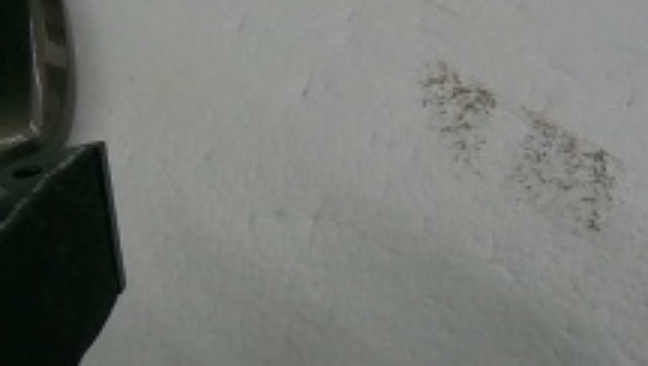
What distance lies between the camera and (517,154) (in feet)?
0.473

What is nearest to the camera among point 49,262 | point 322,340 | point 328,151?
point 49,262

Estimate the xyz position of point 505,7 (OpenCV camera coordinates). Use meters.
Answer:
(0.048, -0.046, 0.167)

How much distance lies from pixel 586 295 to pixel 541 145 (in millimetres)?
35

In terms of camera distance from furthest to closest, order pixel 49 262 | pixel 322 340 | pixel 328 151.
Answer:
pixel 328 151, pixel 322 340, pixel 49 262

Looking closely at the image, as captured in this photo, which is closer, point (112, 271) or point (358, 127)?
point (112, 271)

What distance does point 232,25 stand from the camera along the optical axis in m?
0.167

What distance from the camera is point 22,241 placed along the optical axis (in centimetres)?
7.3

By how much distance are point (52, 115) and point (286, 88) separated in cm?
5.2

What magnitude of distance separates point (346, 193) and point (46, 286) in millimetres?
75

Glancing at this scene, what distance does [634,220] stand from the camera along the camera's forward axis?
0.135 metres

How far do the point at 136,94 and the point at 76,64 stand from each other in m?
0.019

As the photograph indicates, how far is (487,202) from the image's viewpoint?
0.139m

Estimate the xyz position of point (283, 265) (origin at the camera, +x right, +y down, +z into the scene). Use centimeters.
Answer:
(-0.8, 1.6, 13.4)

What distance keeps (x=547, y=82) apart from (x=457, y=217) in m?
0.044

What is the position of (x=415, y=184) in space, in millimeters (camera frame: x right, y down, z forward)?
(20, 0, 142)

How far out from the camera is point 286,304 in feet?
0.426

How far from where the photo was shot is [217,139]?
0.150 meters

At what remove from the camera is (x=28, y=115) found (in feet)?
0.450

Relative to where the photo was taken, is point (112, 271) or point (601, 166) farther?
point (601, 166)

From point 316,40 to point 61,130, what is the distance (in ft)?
0.208

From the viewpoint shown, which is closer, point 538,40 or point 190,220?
point 190,220

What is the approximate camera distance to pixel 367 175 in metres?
0.143
